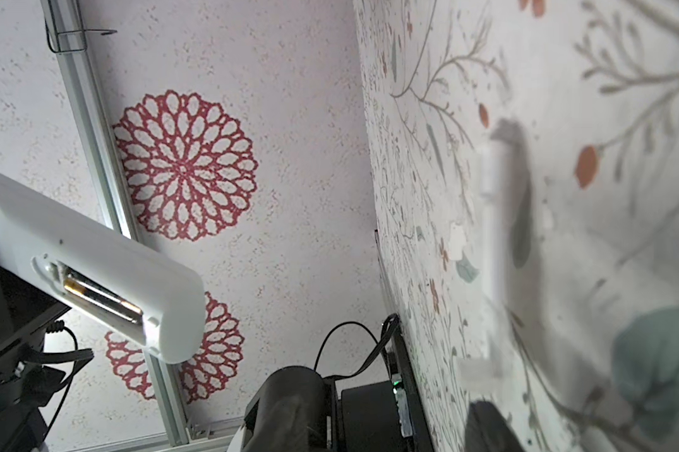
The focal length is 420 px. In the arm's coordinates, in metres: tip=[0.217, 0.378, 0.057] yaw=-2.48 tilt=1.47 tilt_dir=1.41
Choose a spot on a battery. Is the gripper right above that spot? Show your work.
Battery: pixel (103, 298)
Where the gripper would land: (556, 395)
Gap right in the image: about -0.054 m
Gap up in the image: about -0.102 m, ignoring height (the point only appears above the landing spot because of the viewpoint)
Image right, in the arm's axes = (cos(yaw), sin(yaw)) = (cos(-2.48), sin(-2.48)) = (-0.789, -0.614)
Image up, in the arm's axes = (-sin(yaw), cos(yaw)) = (0.614, -0.789)
Move = gap right * image right + gap up * image up = -0.054 * (-0.789, -0.614) + (-0.102) * (0.614, -0.789) = (-0.020, 0.114) m
Goal = tip + move = (0.217, 0.378) + (-0.020, 0.114) = (0.197, 0.492) m
Length of the move = sqrt((-0.020)^2 + 0.114^2) = 0.116 m
Lined up (within 0.02 m)? 0.116 >= 0.02, so no
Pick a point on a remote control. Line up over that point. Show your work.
Remote control: pixel (13, 214)
Where the gripper would land: (556, 395)
Gap right in the image: about -0.094 m
Gap up in the image: about -0.088 m, ignoring height (the point only appears above the landing spot because of the viewpoint)
Image right, in the arm's axes = (cos(yaw), sin(yaw)) = (cos(-2.48), sin(-2.48)) = (-0.789, -0.614)
Image up, in the arm's axes = (-sin(yaw), cos(yaw)) = (0.614, -0.789)
Move = gap right * image right + gap up * image up = -0.094 * (-0.789, -0.614) + (-0.088) * (0.614, -0.789) = (0.020, 0.127) m
Goal = tip + move = (0.217, 0.378) + (0.020, 0.127) = (0.237, 0.505) m
Length of the move = sqrt(0.020^2 + 0.127^2) = 0.129 m
Already lined up (within 0.02 m)? 0.129 >= 0.02, so no
